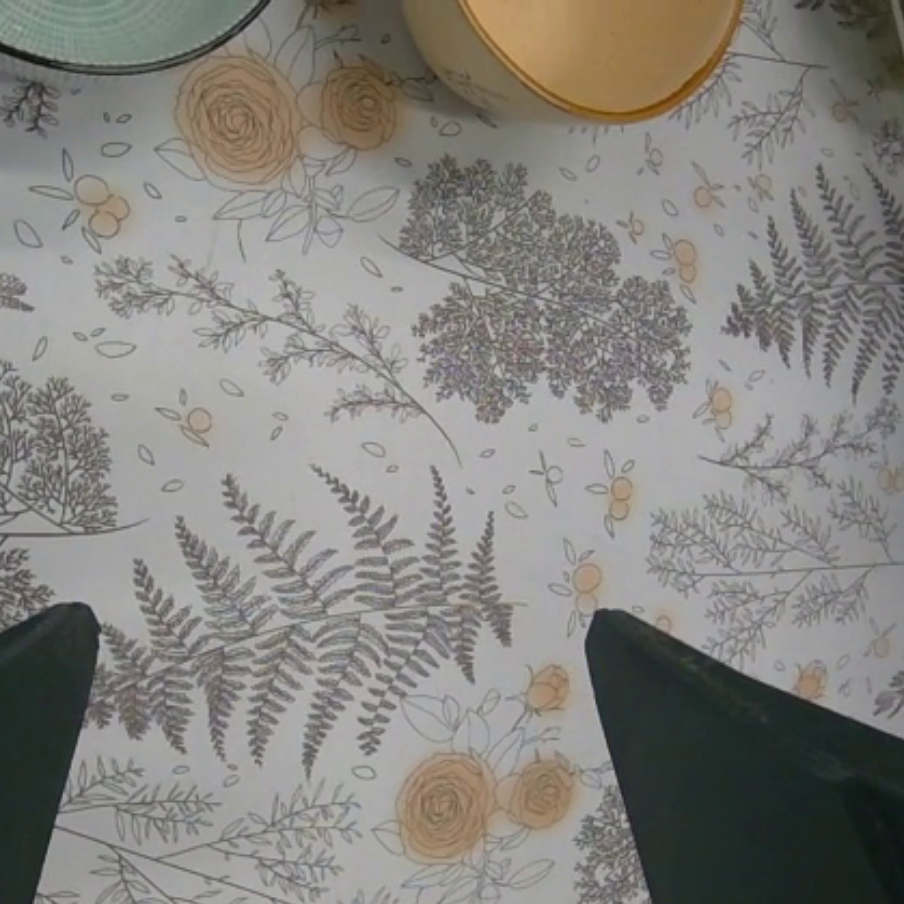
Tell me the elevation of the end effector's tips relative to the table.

0.119 m

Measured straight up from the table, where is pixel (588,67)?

0.025 m

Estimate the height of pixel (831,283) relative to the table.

0.000 m

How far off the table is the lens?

0.256 m

